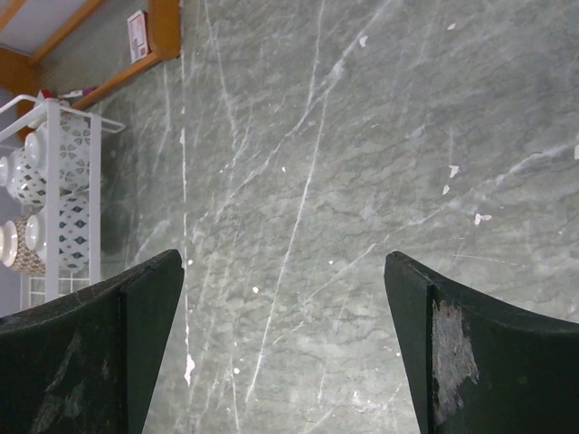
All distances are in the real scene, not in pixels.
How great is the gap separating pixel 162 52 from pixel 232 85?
12.6cm

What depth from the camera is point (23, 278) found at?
743 millimetres

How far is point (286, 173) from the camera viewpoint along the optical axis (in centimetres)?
36.5

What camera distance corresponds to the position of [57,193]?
0.45 m

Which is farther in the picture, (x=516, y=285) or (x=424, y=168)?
(x=424, y=168)

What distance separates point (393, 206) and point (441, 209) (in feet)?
0.13

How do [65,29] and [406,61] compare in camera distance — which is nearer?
[406,61]

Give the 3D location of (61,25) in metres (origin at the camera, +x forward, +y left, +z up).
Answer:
(0.667, 0.444, 0.358)

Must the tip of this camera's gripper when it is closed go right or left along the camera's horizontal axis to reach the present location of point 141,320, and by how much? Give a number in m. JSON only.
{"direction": "left", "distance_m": 0.043}

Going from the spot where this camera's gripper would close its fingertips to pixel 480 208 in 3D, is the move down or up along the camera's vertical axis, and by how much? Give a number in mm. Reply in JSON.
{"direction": "up", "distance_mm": 21}

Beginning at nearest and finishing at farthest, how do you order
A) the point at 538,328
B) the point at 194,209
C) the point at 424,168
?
the point at 538,328 → the point at 424,168 → the point at 194,209

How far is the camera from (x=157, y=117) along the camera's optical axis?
0.51m

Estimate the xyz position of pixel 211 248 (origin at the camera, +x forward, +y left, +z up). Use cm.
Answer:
(42.4, 10.1, -4.0)

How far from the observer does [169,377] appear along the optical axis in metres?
0.46

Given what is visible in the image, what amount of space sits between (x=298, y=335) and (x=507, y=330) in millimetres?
297

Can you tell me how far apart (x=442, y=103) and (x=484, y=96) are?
0.097 ft

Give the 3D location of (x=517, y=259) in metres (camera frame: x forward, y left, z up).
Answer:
(0.244, -0.153, -0.031)

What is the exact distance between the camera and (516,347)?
64 mm

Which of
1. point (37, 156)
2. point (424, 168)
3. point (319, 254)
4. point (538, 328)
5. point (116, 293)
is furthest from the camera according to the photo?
point (37, 156)

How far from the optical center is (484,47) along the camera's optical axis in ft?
0.87

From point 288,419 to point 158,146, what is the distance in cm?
38.3

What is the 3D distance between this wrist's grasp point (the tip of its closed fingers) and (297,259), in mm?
204

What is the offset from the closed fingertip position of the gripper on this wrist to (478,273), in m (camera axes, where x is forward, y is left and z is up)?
(0.108, -0.136, -0.026)

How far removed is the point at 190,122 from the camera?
1.514 feet

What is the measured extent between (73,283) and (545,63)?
0.72m

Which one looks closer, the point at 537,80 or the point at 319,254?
the point at 537,80

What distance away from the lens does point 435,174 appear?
0.28 m
